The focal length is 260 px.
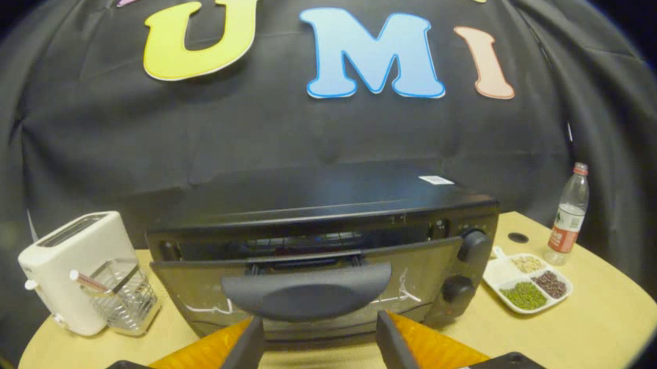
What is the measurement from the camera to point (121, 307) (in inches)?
8.97

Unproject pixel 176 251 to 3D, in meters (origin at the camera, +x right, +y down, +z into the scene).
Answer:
(-0.150, 0.073, 0.208)

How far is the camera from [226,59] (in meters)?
0.493

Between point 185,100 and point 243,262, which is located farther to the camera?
point 185,100

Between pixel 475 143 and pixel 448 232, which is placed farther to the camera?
pixel 475 143

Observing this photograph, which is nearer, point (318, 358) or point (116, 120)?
point (318, 358)

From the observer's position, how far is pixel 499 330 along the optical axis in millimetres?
242

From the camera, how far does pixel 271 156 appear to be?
1.854ft

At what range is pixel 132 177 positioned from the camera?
0.492 meters

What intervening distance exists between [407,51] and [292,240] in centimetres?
64.2

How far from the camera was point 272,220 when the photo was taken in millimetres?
206

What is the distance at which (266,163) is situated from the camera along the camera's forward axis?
566 millimetres

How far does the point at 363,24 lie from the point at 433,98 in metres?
0.292

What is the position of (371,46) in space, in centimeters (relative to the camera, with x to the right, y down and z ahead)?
(11.6, -40.5, 55.5)

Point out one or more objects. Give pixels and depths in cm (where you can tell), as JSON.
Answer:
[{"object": "white toaster", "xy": [69, 262]}, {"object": "plastic bottle", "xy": [569, 214]}, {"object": "clear container", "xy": [124, 295]}, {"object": "wooden table", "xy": [597, 328]}, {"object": "electric oven", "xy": [321, 249]}, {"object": "broad curved handle", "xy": [307, 292], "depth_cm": 13.3}]

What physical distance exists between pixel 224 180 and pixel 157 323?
0.301 m

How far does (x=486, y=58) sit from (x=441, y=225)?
0.777 meters

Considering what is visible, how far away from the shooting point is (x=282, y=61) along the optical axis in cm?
52.4
